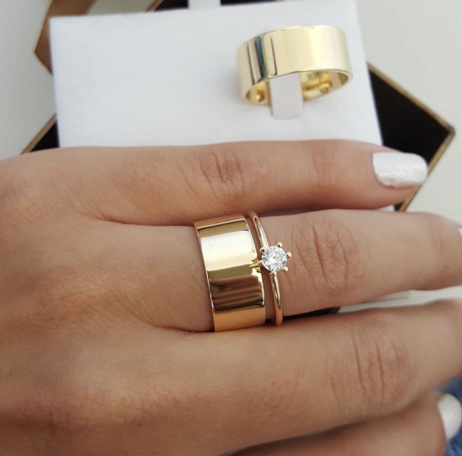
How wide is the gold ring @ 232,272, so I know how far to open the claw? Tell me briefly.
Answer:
roughly 0.3 inches
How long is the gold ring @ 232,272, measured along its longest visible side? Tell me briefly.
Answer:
Roughly 0.7 inches at its longest.
